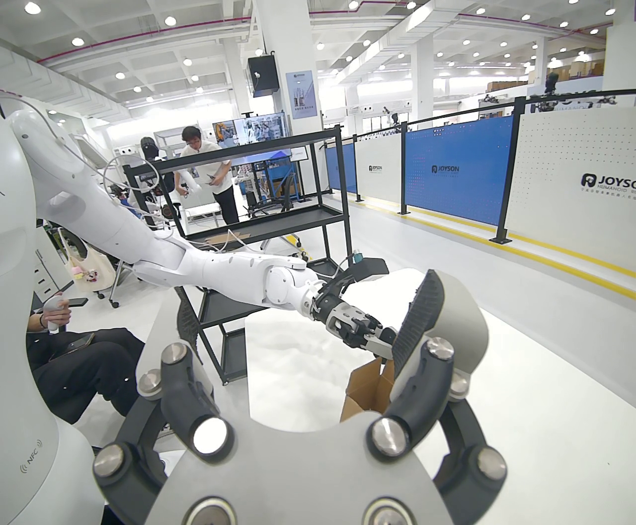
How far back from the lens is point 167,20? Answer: From where the picture was taken, point 167,20 is about 347.4 cm away.
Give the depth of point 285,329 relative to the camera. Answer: Measured from the camera, point 285,329 is 62.3 cm away.
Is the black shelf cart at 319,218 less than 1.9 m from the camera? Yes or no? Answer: yes
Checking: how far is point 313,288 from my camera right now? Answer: Measured from the camera, point 313,288 is 44.8 cm away.
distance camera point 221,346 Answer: Point 221,346 has a depth from the camera of 108.8 cm.
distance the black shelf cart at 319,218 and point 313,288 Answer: The direct distance between the black shelf cart at 319,218 and point 313,288 works out to 60.3 cm.
